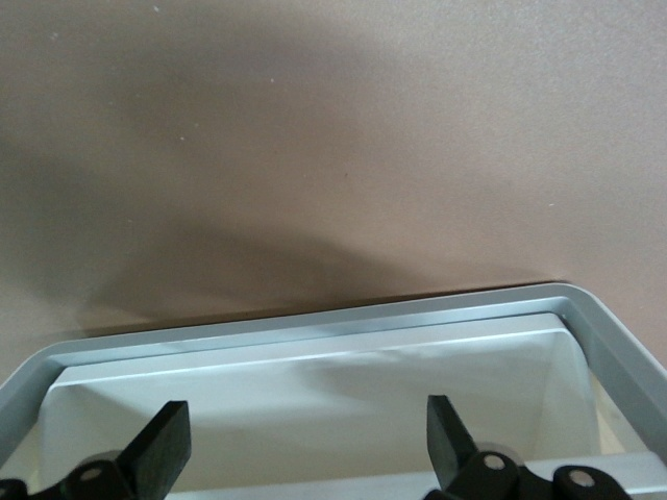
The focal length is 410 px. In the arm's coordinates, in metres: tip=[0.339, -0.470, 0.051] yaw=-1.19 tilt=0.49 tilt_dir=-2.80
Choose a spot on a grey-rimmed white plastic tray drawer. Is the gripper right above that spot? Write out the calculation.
Grey-rimmed white plastic tray drawer: at (313, 339)
Where the gripper would land: (317, 328)
Error right in the image ≈ -0.002 m
Error up in the image ≈ -0.006 m
Image right, in the arm's axes = (cos(yaw), sin(yaw)) = (cos(-1.19), sin(-1.19)) = (0.372, -0.928)
Image up, in the arm's axes = (-sin(yaw), cos(yaw)) = (0.928, 0.372)
Move = error right * image right + error up * image up = -0.002 * (0.372, -0.928) + (-0.006) * (0.928, 0.372) = (-0.006, 0.000) m
New position = tip + move = (0.339, -0.470) + (-0.006, 0.000) = (0.333, -0.470) m
Distance to move = sqrt((-0.006)^2 + 0.000^2) = 0.006 m
Lined up (within 0.02 m)? 0.006 < 0.02, so yes
